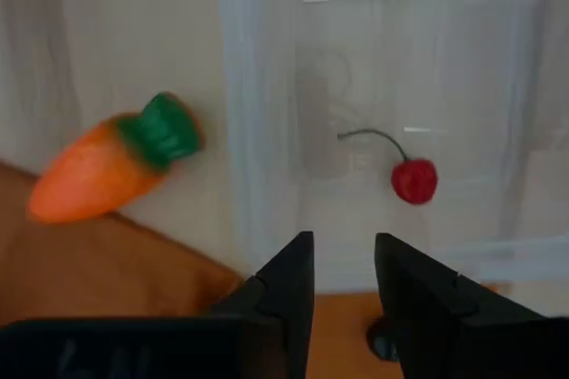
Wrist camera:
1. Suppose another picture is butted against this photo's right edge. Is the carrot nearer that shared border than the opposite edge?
no
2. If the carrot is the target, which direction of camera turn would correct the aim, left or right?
left
